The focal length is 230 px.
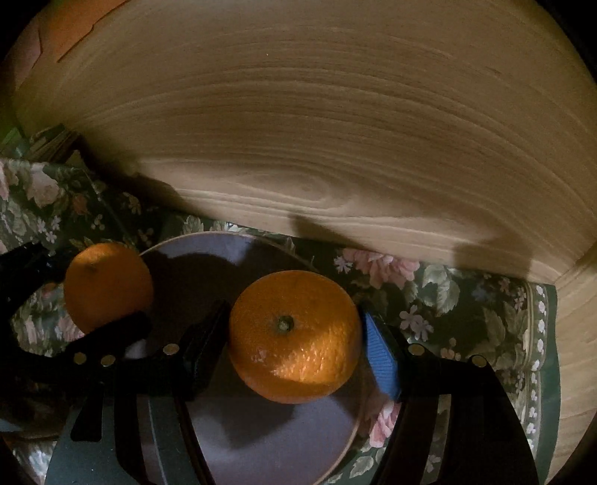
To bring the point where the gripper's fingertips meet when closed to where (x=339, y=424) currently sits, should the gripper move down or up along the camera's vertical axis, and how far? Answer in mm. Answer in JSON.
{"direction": "down", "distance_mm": 59}

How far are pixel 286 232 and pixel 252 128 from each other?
9.4 cm

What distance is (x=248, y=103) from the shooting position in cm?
10.9

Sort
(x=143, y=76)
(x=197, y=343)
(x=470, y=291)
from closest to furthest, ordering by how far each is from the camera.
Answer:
(x=197, y=343), (x=143, y=76), (x=470, y=291)

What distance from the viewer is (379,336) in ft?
0.27

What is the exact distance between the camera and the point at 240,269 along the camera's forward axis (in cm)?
15.7

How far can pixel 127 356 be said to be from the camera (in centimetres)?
12.3

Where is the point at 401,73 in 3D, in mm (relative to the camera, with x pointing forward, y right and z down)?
(73, 50, -78)

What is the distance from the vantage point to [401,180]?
12.3cm

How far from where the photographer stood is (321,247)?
17.7 centimetres

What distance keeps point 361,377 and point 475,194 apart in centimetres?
13.0

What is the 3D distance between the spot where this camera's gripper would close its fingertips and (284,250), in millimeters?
44

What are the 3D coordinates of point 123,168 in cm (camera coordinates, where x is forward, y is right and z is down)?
(18.3, -17.7, -8.2)

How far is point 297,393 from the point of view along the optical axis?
80 mm

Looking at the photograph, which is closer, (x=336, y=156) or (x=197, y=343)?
(x=197, y=343)

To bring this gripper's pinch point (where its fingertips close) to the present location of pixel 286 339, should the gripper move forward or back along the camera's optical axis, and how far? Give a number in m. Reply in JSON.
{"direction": "back", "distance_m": 0.044}

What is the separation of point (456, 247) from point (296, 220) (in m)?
0.13

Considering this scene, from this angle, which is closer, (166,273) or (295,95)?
(295,95)

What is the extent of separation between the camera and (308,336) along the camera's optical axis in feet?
0.28

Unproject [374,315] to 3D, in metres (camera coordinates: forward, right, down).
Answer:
(0.095, 0.036, 0.030)

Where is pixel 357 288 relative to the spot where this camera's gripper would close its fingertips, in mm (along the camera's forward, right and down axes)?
(25, 44, -7)

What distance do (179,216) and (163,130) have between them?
0.268 feet

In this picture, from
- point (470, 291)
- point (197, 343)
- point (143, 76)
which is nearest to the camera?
point (197, 343)

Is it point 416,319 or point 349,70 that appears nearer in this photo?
point 349,70

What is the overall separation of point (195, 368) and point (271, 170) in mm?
124

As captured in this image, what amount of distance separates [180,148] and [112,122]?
0.273ft

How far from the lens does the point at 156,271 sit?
0.504 ft
